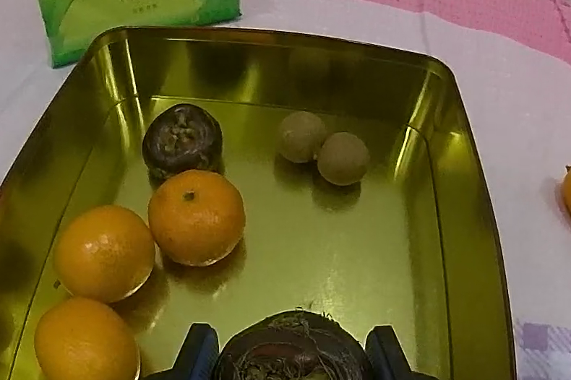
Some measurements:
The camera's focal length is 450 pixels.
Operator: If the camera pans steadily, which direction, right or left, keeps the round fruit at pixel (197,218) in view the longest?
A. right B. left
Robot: B
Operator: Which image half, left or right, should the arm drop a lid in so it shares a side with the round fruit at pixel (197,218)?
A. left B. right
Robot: A
